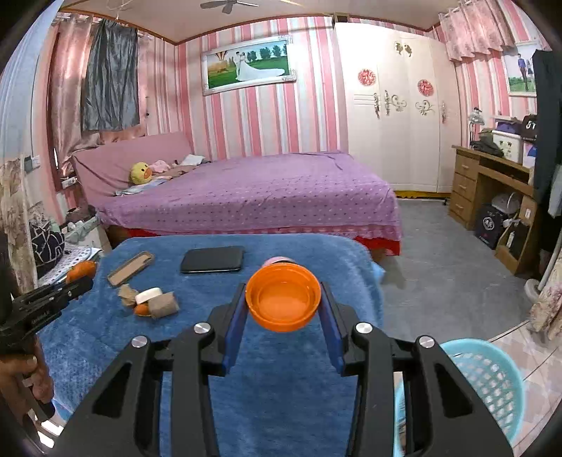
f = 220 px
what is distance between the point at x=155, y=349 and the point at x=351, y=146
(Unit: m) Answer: 2.43 m.
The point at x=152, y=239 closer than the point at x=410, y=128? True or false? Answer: True.
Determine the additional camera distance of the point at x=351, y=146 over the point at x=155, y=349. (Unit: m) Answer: 2.08 m.
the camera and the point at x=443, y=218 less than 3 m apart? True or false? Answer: True.
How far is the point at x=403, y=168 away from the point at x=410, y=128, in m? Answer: 0.48 m.
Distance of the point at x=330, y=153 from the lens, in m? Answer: 2.38 m.
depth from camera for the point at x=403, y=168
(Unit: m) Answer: 2.15 m.
